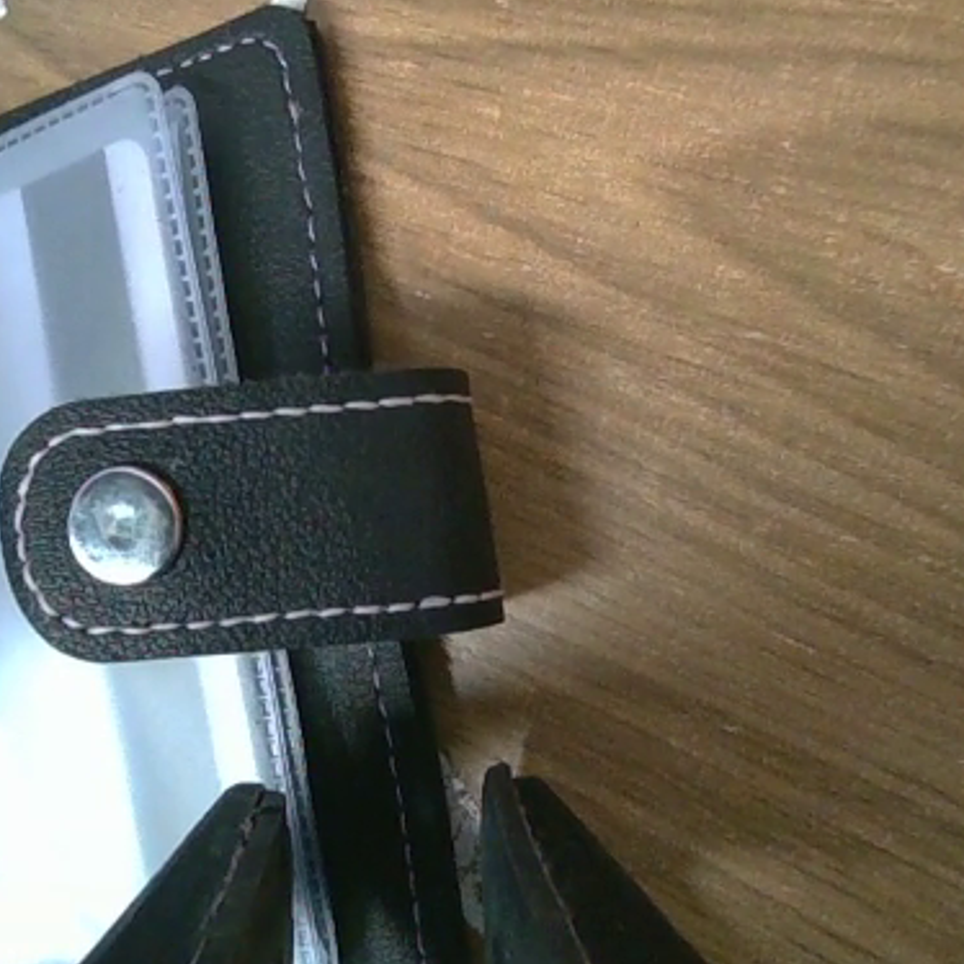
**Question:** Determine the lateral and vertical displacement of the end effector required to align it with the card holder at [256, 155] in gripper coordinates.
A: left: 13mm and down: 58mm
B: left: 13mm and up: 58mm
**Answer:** B

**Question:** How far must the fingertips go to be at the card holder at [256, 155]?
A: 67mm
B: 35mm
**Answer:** A

